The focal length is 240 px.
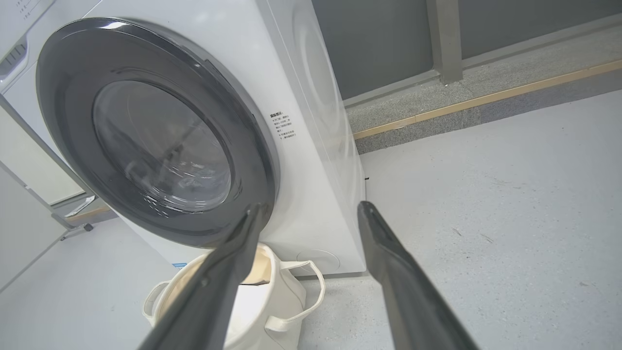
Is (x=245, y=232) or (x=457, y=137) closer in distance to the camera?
(x=245, y=232)

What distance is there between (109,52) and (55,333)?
1245 millimetres

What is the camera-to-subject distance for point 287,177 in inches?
18.00

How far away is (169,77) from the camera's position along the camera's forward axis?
35.3 centimetres

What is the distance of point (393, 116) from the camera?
3.409 feet

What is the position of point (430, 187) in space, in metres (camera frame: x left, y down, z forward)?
(-0.400, 0.044, 0.786)

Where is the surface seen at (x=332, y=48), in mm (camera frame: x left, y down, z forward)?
(-112, -607, 1146)

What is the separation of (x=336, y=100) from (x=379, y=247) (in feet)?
2.011

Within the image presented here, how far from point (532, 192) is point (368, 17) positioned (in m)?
0.937

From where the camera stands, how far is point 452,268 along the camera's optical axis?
55.2cm

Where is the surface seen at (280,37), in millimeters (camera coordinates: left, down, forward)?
(42, -203, 352)

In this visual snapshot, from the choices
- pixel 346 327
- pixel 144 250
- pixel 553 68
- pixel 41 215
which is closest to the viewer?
pixel 346 327

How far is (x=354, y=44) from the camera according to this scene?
3.728 feet

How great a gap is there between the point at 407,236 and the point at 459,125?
0.590 m

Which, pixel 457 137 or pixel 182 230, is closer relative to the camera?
pixel 182 230

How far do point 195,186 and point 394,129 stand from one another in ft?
2.663

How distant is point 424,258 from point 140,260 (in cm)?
121.8

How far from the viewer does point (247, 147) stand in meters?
0.388

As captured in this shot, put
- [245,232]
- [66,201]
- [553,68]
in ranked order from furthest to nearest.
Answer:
[66,201]
[553,68]
[245,232]

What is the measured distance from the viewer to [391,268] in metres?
0.077

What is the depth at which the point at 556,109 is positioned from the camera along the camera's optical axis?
850mm

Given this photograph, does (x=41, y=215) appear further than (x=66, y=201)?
No

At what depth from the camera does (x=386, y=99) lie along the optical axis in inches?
47.35
